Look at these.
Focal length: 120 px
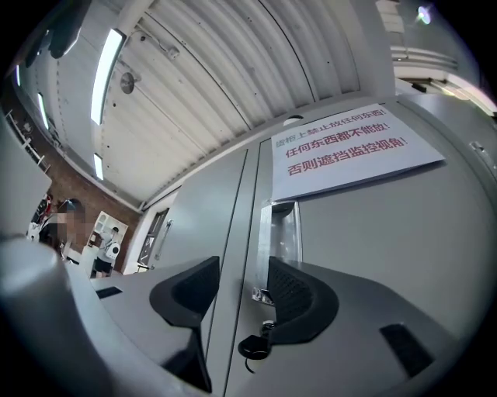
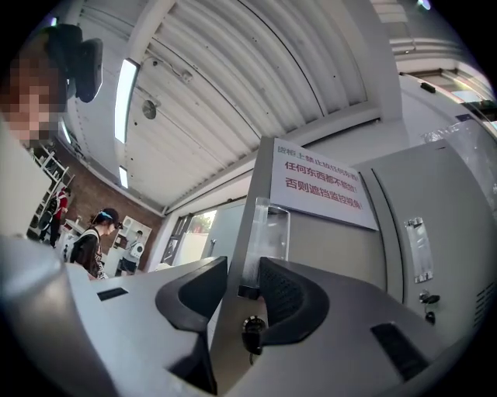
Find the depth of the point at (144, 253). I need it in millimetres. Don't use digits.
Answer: Three thousand thirty-three millimetres
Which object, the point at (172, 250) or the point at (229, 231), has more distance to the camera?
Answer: The point at (172, 250)
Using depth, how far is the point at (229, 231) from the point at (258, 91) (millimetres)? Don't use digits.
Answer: One thousand two hundred thirty-four millimetres
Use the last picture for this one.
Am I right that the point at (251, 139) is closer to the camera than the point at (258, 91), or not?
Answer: Nope
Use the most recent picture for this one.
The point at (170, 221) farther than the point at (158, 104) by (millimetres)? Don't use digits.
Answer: Two thousand five hundred forty-six millimetres
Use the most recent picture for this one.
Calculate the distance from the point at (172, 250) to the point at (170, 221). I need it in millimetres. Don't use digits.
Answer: One thousand sixty-six millimetres
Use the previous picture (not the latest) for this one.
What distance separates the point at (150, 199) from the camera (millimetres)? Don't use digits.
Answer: Two thousand nine hundred forty-four millimetres
